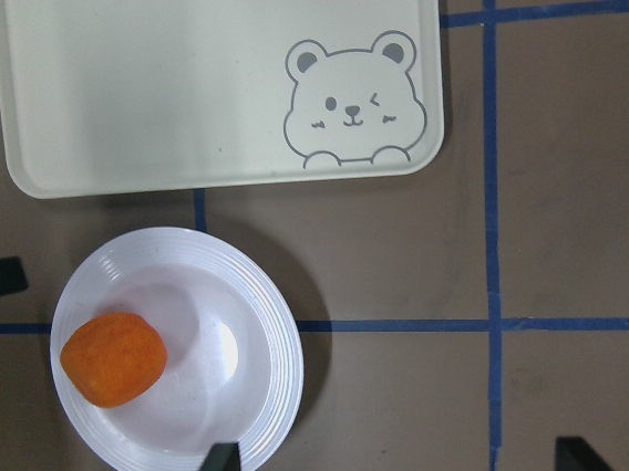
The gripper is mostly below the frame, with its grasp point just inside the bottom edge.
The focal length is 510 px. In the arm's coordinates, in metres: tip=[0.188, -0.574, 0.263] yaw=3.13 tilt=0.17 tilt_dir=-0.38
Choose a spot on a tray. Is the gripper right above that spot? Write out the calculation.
Tray: at (151, 94)
Going straight down, the gripper lands at: (424, 324)
Offset right in the image ≈ -0.226 m
Offset up in the image ≈ 0.198 m
Image right, in the arm's axes = (cos(yaw), sin(yaw)) = (cos(3.13), sin(3.13)) = (-1.000, 0.012)
Image up, in the arm's axes = (-sin(yaw), cos(yaw)) = (-0.012, -1.000)
Move = offset right × image right + offset up × image up = -0.226 × (-1.000, 0.012) + 0.198 × (-0.012, -1.000) = (0.224, -0.201) m
Goal = tip + move = (0.188, -0.574) + (0.224, -0.201) = (0.412, -0.775) m
Length of the move = √(0.224² + (-0.201)²) = 0.301 m
Lined up (within 0.02 m)? 0.301 ≥ 0.02, so no
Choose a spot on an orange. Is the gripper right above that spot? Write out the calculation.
Orange: at (114, 358)
Going straight down, the gripper lands at: (424, 324)
Offset right in the image ≈ -0.233 m
Offset up in the image ≈ -0.017 m
Image right, in the arm's axes = (cos(yaw), sin(yaw)) = (cos(3.13), sin(3.13)) = (-1.000, 0.012)
Image up, in the arm's axes = (-sin(yaw), cos(yaw)) = (-0.012, -1.000)
Move = offset right × image right + offset up × image up = -0.233 × (-1.000, 0.012) + (-0.017) × (-0.012, -1.000) = (0.233, 0.014) m
Goal = tip + move = (0.188, -0.574) + (0.233, 0.014) = (0.421, -0.560) m
Length of the move = √(0.233² + 0.014²) = 0.233 m
Lined up (within 0.02 m)? 0.233 ≥ 0.02, so no
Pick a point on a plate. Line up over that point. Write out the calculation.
Plate: at (229, 384)
Going straight down, the gripper lands at: (424, 324)
Offset right in the image ≈ -0.170 m
Offset up in the image ≈ -0.053 m
Image right, in the arm's axes = (cos(yaw), sin(yaw)) = (cos(3.13), sin(3.13)) = (-1.000, 0.012)
Image up, in the arm's axes = (-sin(yaw), cos(yaw)) = (-0.012, -1.000)
Move = offset right × image right + offset up × image up = -0.170 × (-1.000, 0.012) + (-0.053) × (-0.012, -1.000) = (0.171, 0.051) m
Goal = tip + move = (0.188, -0.574) + (0.171, 0.051) = (0.359, -0.523) m
Length of the move = √(0.171² + 0.051²) = 0.178 m
Lined up to begin with (within 0.02 m)? 0.178 ≥ 0.02, so no
